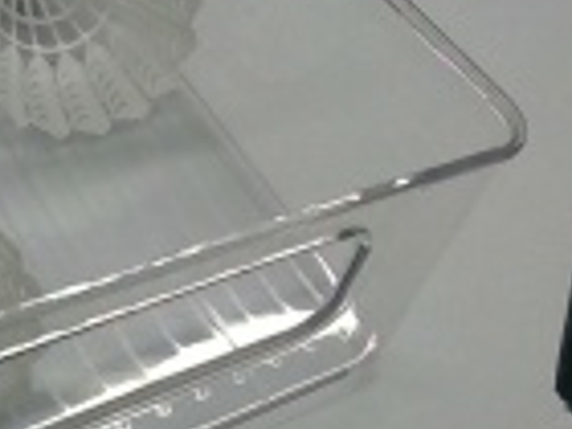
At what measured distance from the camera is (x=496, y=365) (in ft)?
0.772

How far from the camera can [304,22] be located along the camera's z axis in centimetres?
31.7

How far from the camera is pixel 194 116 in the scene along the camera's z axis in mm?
271

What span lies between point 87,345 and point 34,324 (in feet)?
0.283

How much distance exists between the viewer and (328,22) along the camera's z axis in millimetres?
320

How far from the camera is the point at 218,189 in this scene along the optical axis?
252mm

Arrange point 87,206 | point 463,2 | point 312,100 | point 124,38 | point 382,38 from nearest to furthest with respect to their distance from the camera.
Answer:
point 87,206 < point 124,38 < point 312,100 < point 382,38 < point 463,2

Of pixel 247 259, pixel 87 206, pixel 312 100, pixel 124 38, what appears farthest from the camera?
pixel 312 100

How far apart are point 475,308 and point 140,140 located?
0.346 feet

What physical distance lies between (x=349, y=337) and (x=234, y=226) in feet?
0.145

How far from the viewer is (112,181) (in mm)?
244

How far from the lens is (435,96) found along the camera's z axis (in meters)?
0.306

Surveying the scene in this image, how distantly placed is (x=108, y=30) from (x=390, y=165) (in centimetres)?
9.4

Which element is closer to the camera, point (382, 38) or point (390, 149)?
point (390, 149)

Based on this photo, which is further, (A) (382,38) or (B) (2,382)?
(A) (382,38)

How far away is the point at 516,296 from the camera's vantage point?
0.834 ft

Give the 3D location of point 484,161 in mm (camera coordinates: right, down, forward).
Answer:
(35, -9, 165)

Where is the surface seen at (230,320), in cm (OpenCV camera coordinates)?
(-1.4, 2.7, 22.3)

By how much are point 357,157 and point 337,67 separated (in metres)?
0.042

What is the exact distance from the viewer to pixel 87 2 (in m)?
0.269

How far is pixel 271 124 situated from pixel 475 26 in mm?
107

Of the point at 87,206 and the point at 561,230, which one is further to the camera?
the point at 561,230

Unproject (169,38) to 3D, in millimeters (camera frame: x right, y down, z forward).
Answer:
(-34, -50, 258)
